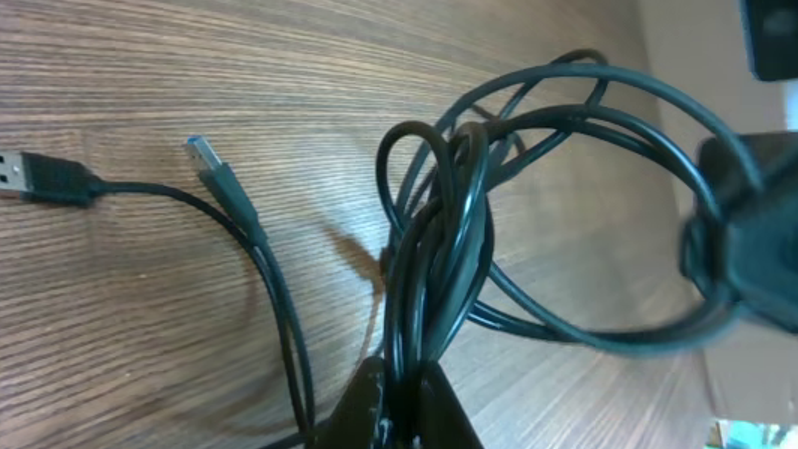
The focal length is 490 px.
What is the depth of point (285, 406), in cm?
20.3
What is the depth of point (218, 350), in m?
0.184
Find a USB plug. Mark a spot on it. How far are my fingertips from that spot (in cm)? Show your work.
Where the fingertips would meet: at (399, 384), depth ≈ 9.5 cm
USB plug: at (35, 177), depth ≈ 14.8 cm
Forward = object depth - fingertip depth = 14.8 - 9.5 = 5.3 cm
Right of the fingertips ≈ -11.3 cm
Down from the fingertips ≈ -4.4 cm
Total distance = √(forward² + right² + down²) = √(5.3² + (-11.3)² + (-4.4)²) = 13.2 cm
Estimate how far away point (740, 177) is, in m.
0.135
